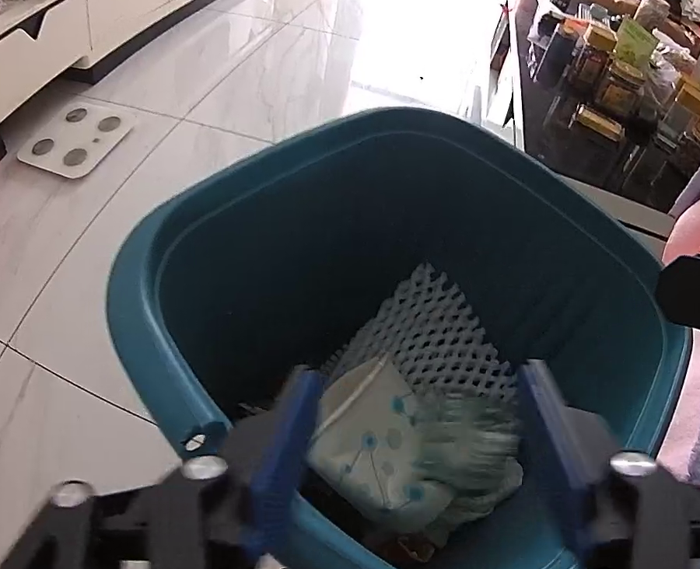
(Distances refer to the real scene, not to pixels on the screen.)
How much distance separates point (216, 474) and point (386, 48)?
179.4cm

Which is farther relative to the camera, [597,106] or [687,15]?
[687,15]

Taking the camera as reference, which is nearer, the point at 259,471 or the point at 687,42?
the point at 259,471

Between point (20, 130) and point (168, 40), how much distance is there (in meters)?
0.64

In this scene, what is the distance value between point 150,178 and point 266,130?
1.121 ft

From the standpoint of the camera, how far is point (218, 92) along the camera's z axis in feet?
4.21

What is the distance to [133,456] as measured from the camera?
665mm

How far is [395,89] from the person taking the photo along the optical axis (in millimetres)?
1443

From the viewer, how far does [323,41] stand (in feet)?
5.18

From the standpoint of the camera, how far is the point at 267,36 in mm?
1538

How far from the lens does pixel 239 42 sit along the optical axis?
1492mm

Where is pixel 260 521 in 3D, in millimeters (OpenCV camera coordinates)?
(-15, 38, 69)

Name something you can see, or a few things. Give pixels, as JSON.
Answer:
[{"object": "teal bin", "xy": [272, 248]}, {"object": "paper cup", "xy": [365, 435]}, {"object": "white foam net", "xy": [434, 334]}, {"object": "blurred green wrapper", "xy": [478, 435]}]

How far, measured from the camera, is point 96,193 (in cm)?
97.8

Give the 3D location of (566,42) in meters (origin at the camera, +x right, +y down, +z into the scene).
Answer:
(0.416, -0.476, 0.781)

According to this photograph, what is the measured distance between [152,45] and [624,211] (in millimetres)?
1551

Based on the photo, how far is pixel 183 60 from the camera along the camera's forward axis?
137.5cm

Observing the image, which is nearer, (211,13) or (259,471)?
(259,471)
